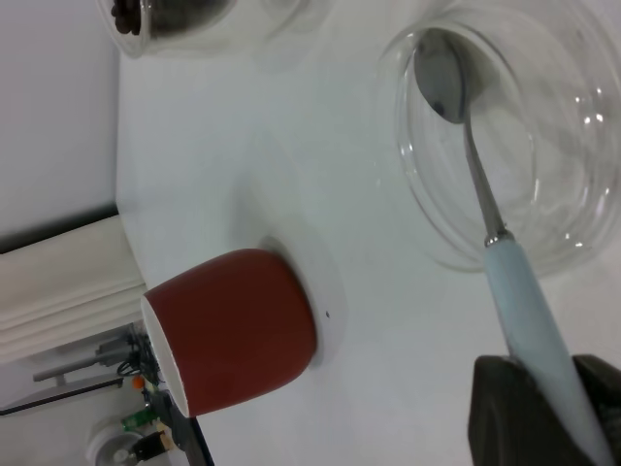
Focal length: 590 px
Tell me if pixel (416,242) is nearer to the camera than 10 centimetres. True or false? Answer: False
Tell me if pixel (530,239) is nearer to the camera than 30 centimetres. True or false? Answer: True
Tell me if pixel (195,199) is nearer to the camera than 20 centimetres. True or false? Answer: False
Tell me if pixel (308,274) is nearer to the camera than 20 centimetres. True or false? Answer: False
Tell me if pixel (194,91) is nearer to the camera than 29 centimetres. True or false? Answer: False
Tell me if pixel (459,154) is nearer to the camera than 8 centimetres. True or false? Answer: False
